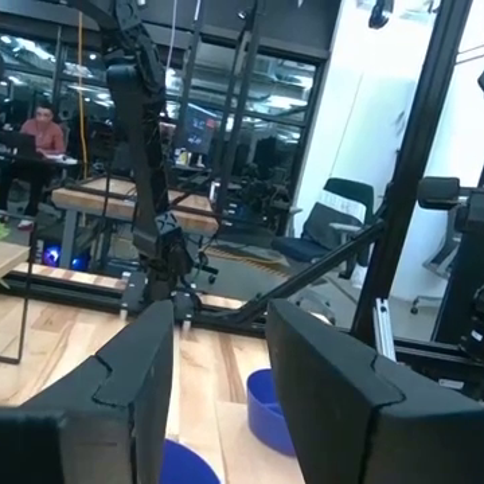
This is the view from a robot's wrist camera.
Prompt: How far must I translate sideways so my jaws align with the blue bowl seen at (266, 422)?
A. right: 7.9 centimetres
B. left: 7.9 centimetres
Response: A.

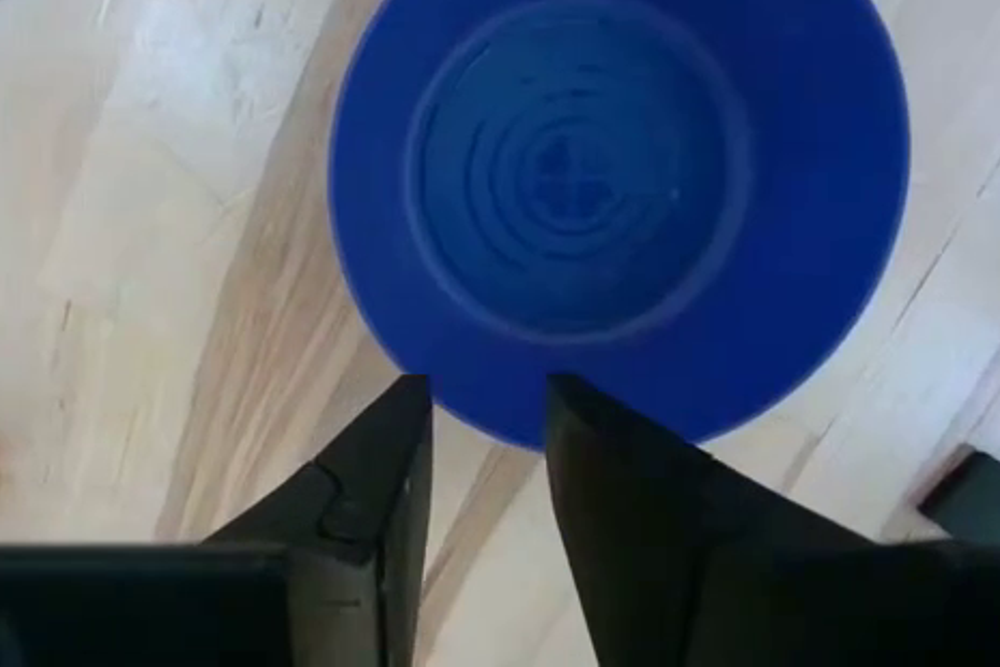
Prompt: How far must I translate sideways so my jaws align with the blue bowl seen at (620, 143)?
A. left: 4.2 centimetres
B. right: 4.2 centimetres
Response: B.

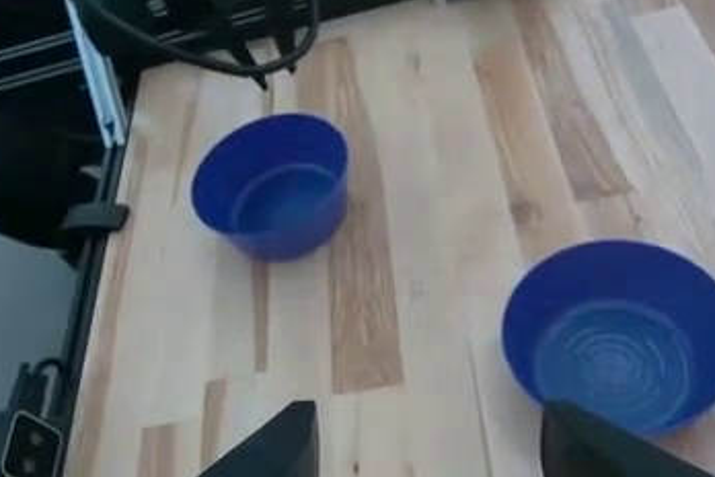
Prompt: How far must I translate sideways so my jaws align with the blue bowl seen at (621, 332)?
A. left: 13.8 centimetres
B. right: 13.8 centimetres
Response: B.

